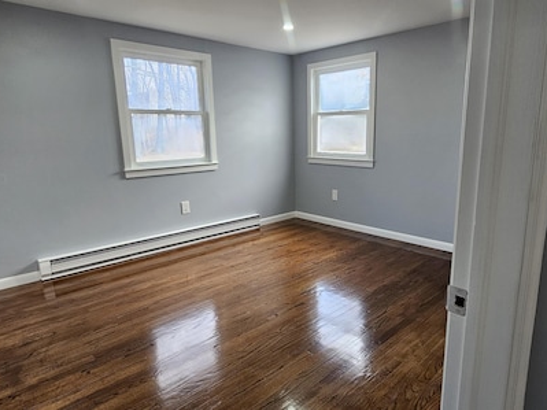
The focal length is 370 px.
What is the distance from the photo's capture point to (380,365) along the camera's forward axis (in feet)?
6.20

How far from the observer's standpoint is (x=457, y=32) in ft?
10.3

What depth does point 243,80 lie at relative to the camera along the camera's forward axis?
423 cm

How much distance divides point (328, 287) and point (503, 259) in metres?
2.30

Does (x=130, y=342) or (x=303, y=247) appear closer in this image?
(x=130, y=342)

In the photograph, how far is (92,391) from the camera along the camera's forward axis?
1.82 metres

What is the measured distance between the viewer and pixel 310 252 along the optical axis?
3.65m

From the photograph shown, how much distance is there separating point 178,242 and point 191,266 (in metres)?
0.61

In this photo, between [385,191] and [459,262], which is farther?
[385,191]

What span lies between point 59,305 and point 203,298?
3.29 feet

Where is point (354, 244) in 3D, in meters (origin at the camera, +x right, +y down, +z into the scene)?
(0.87, 0.42, 3.84)

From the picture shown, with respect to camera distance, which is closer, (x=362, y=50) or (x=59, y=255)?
(x=59, y=255)

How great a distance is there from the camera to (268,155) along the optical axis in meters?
4.61

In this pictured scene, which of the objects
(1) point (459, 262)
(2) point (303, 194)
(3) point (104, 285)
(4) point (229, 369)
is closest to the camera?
(1) point (459, 262)

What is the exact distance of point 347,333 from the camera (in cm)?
219

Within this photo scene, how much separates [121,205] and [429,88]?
3.10m

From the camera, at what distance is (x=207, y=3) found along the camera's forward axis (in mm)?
2743

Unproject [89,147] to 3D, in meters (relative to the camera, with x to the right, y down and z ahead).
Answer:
(-1.56, -0.49, 3.30)

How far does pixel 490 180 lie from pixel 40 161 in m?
3.34

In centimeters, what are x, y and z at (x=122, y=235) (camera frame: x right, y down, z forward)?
(-140, 28, 358)

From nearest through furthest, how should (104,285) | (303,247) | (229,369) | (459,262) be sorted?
1. (459,262)
2. (229,369)
3. (104,285)
4. (303,247)

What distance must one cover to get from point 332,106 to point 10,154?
10.3ft

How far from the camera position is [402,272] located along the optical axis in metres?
3.07
